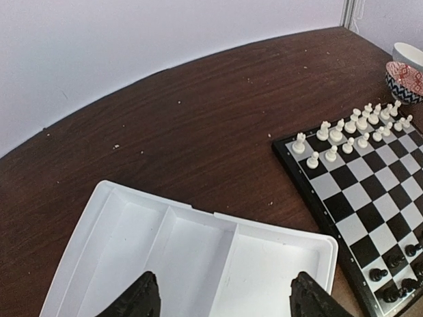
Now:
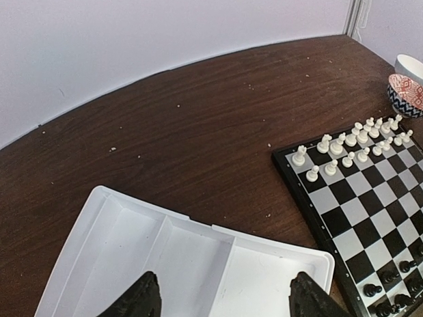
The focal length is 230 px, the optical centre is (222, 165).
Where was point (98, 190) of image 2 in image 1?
[102, 185]
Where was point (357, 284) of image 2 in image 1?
[362, 269]
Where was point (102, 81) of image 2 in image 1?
[104, 82]
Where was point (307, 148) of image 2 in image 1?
[306, 136]
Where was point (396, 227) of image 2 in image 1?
[399, 211]
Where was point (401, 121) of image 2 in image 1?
[400, 108]
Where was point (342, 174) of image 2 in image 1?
[342, 160]
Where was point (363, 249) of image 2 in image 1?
[367, 234]
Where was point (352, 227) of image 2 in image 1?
[355, 211]
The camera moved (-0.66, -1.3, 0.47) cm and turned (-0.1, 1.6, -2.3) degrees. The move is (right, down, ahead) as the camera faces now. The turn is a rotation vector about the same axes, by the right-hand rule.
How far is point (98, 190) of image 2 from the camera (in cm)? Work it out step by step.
Match in image 1: (102, 185)
Lens distortion: too large to triangulate
Depth by eye ≈ 26.3 cm
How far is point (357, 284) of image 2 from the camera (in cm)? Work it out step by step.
Match in image 1: (362, 269)
Lens distortion: too large to triangulate
Depth by eye ≈ 20.6 cm
